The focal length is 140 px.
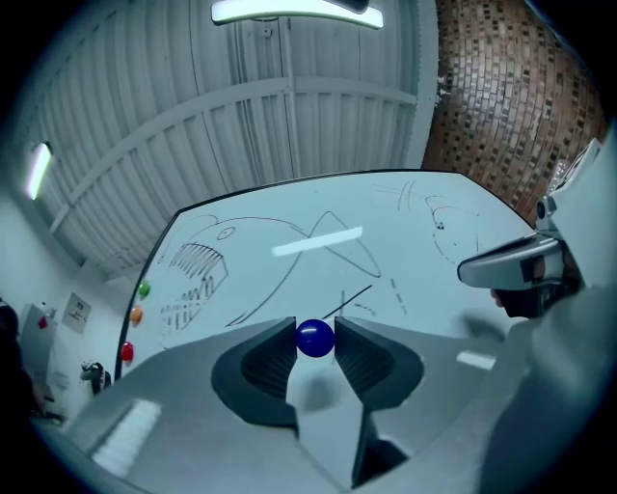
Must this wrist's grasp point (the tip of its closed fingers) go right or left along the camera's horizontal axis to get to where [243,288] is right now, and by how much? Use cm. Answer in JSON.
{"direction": "left", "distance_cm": 9.3}

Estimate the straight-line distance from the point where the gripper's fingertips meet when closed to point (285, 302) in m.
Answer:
0.06

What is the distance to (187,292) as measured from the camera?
16.4cm

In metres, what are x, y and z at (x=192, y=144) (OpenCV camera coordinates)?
(-1.108, -0.944, 0.966)

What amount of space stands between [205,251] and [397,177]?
53.3 cm

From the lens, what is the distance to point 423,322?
122mm

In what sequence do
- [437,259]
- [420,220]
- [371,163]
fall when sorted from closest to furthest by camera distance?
[437,259] → [420,220] → [371,163]

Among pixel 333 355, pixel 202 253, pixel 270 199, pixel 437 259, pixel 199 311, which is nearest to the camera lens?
pixel 333 355

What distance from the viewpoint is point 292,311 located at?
0.15m

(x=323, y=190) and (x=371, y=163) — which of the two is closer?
(x=323, y=190)

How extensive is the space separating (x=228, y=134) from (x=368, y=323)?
1.63 meters

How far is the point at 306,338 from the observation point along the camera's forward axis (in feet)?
0.31

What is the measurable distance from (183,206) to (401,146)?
2.77m

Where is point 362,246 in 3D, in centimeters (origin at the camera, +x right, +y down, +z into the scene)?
(7.3, 0.2, 20.3)

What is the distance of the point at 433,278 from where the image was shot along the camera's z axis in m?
0.16

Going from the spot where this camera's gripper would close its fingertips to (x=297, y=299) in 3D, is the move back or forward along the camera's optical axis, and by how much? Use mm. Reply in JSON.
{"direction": "forward", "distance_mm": 46}

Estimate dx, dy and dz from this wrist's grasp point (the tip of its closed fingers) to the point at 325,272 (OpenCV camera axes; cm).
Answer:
(1.0, -1.9, 6.8)

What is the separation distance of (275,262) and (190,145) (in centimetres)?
163.8

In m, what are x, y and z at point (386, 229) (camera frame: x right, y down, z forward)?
(0.125, -0.027, 0.227)

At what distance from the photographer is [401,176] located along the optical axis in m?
0.40

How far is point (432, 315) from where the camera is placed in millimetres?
124

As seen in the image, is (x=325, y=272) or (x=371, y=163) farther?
(x=371, y=163)

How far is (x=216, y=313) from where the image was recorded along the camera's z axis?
5.74 inches

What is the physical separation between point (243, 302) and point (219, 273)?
0.213 ft

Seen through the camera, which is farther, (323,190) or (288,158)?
(288,158)

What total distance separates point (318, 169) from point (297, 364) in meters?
1.71

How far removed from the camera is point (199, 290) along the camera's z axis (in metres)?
0.17
